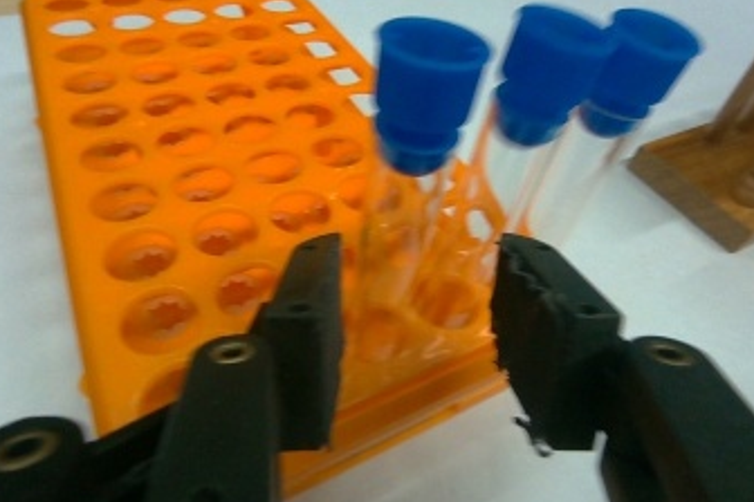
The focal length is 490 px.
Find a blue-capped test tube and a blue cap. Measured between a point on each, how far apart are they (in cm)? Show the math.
Blue-capped test tube: at (656, 45), depth ~ 8.6 cm
Blue cap: at (431, 54), depth ~ 6.7 cm
Offset across the image ~ 4.3 cm
Depth offset = 8.6 - 6.7 = 1.9 cm
Total distance = sqrt(offset across the image**2 + depth offset**2) = sqrt(4.3**2 + 1.9**2) = 4.7 cm
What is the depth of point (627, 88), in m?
0.087
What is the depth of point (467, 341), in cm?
12.3
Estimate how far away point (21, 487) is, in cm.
5.2
